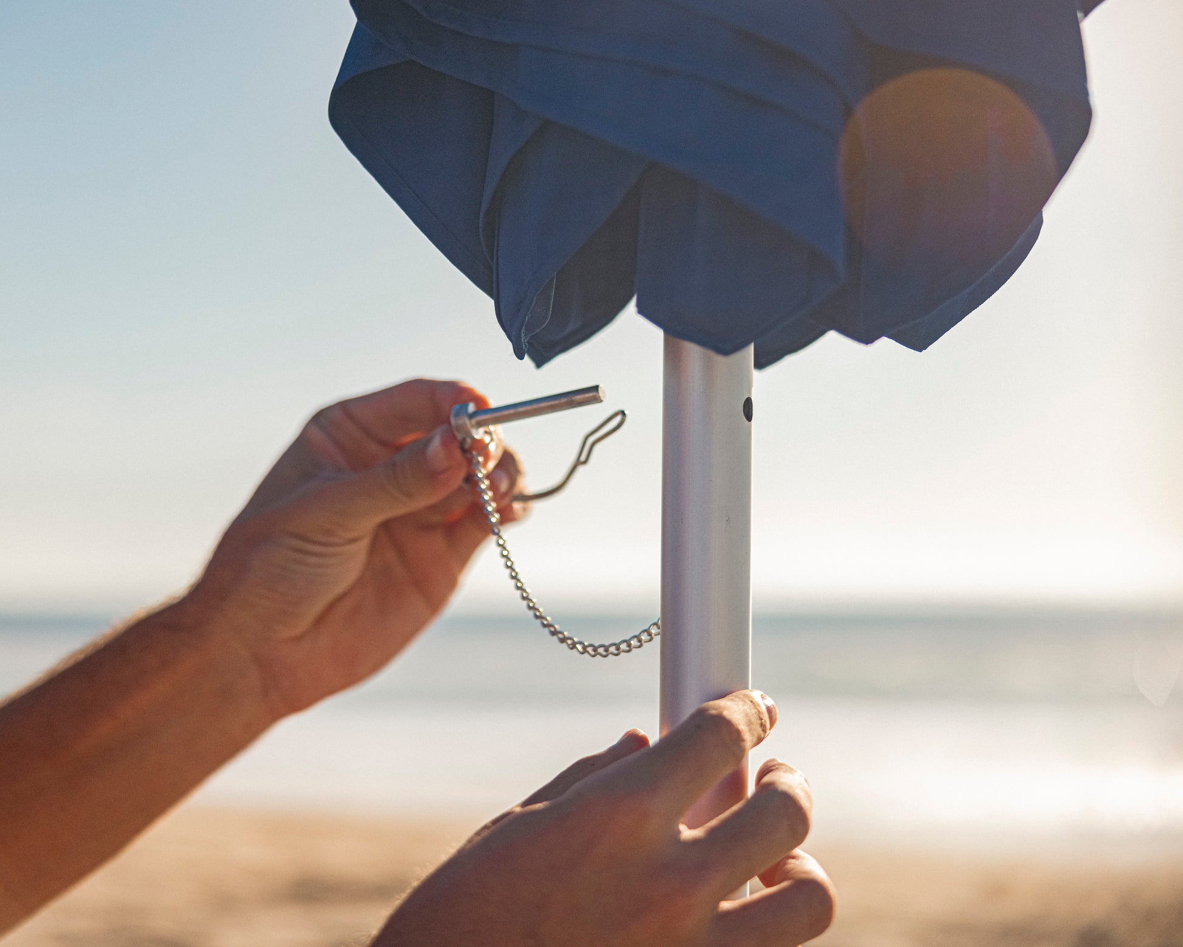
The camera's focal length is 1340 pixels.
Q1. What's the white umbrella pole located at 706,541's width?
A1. about 34 mm

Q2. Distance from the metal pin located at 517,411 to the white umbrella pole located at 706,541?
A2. about 118 mm

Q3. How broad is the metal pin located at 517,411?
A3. about 8 mm

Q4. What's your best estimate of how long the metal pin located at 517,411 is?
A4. about 70 mm

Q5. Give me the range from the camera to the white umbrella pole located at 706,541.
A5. about 523 mm

